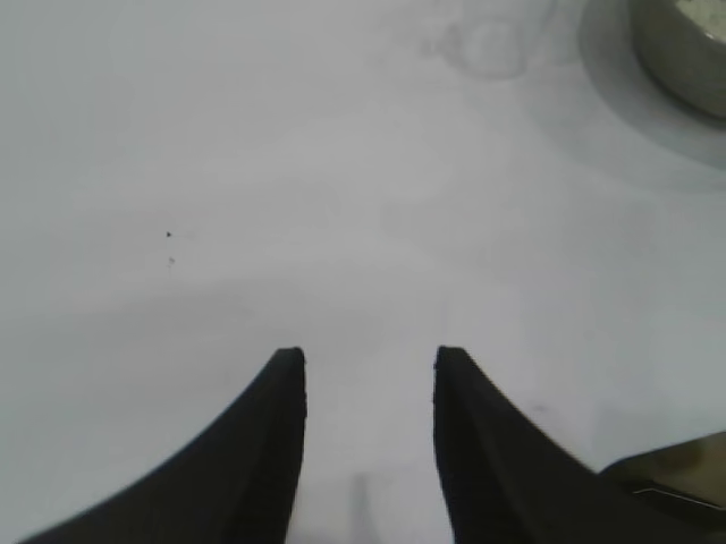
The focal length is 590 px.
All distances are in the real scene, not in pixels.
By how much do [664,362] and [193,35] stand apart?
395 millimetres

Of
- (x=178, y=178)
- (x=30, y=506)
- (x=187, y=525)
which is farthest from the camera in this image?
(x=178, y=178)

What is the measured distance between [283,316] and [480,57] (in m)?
0.244

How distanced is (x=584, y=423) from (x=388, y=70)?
10.78 inches

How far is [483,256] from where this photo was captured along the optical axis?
367 millimetres

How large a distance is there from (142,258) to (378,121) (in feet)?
0.598

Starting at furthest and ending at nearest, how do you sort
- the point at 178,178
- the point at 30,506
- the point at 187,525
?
the point at 178,178
the point at 30,506
the point at 187,525

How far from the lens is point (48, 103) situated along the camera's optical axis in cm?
42.0

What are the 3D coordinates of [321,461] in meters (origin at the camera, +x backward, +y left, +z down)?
(-0.315, 0.026, 0.110)

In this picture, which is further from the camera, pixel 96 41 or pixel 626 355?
pixel 96 41

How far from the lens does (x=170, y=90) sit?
42.5 centimetres

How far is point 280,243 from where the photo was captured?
0.372 metres

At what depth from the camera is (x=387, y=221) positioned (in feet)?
1.241

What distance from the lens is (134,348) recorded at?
1.124 feet

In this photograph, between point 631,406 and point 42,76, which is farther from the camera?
point 42,76

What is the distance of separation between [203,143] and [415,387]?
219 mm

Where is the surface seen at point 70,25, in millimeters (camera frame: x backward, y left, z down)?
(-452, 229, -177)

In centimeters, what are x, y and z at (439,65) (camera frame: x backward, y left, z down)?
(-43.4, -5.1, -14.2)

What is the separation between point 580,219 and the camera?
1.241 feet

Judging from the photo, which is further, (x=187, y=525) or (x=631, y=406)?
(x=631, y=406)

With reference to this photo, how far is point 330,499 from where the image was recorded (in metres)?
0.307

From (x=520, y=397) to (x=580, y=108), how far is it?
21.4cm

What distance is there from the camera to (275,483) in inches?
3.56
